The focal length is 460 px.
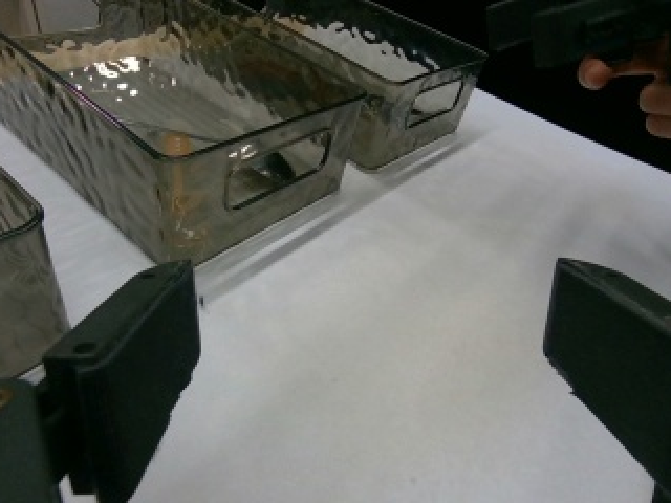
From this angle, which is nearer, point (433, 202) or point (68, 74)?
point (433, 202)

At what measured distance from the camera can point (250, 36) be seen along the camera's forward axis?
13.34 inches

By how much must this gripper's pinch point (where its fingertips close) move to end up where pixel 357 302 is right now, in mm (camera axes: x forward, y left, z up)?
(149, -3, -22)

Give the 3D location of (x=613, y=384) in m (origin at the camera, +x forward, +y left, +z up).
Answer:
(0.078, -0.048, -0.023)

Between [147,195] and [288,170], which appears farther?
[288,170]

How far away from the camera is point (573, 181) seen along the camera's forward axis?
0.431 m

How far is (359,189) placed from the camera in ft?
1.144

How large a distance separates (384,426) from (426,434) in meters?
0.020

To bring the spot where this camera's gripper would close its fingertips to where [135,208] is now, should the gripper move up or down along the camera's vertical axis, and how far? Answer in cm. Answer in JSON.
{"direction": "up", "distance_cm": 3.0}

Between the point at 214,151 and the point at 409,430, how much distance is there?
15.8 centimetres

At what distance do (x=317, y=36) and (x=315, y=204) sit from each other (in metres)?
0.297

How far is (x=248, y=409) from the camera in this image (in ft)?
0.666

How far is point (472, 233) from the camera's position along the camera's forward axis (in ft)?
1.100

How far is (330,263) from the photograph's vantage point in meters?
0.283

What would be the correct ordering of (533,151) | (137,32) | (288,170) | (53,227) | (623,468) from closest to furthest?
1. (623,468)
2. (53,227)
3. (288,170)
4. (137,32)
5. (533,151)

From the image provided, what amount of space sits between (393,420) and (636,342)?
155 millimetres

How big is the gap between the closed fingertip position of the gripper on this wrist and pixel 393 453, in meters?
0.121

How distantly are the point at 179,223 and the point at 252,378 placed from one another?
0.276 ft

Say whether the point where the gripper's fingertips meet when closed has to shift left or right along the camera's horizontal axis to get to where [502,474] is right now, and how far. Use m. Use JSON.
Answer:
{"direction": "right", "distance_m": 0.065}

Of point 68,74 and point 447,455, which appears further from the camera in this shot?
point 68,74

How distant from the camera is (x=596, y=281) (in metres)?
0.082

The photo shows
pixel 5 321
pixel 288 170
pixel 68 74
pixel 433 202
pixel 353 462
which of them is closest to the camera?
pixel 5 321

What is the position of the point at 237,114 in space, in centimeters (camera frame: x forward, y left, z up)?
(38.3, 8.2, 11.6)

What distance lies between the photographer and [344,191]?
343 mm

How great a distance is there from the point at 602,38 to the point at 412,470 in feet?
0.703

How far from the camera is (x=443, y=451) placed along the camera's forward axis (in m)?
0.206

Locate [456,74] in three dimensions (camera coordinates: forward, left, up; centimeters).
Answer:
(37.6, -10.0, 14.7)
